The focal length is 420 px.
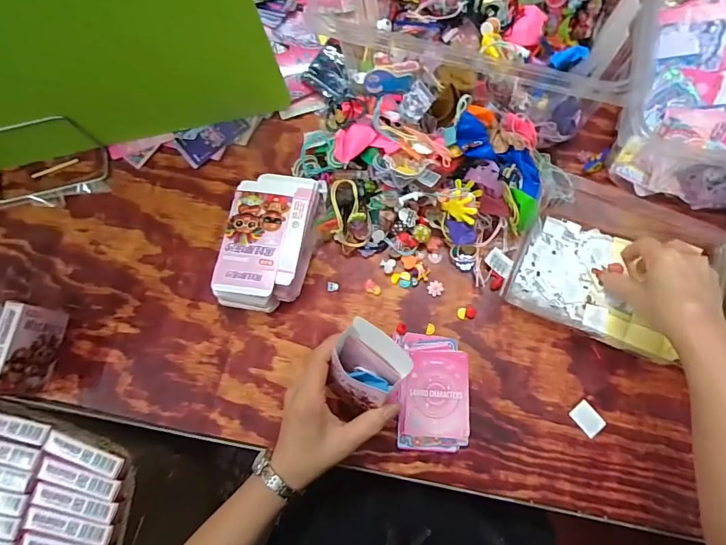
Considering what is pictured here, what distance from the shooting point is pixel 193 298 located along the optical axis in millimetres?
524

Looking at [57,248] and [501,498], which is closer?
[501,498]

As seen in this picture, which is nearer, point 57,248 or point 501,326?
point 501,326

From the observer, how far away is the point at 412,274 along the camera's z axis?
498 mm

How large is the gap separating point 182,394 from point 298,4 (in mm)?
527

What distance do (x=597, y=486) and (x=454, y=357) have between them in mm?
192

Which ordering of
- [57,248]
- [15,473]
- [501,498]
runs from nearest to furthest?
[501,498] → [15,473] → [57,248]

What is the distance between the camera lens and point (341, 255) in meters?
0.521

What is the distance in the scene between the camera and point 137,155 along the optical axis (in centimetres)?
57.9

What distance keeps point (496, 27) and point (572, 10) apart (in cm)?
12.3

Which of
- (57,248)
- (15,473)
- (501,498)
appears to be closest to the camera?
(501,498)

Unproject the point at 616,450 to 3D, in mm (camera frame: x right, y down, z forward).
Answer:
(266, 186, 425)

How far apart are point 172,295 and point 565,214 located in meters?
0.491

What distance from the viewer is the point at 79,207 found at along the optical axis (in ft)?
1.889

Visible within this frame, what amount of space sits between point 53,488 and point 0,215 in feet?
1.152

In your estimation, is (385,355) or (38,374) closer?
(385,355)

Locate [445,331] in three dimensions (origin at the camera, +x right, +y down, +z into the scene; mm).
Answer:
(96, 68, 481)

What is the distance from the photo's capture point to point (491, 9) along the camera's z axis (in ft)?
1.711

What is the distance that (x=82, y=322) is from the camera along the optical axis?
21.21 inches

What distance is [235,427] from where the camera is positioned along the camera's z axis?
47.7 cm

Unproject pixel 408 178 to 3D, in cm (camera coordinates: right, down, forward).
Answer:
(5.2, -10.6, 47.5)

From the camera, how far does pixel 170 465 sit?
21.31 inches

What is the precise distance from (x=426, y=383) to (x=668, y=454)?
0.841ft
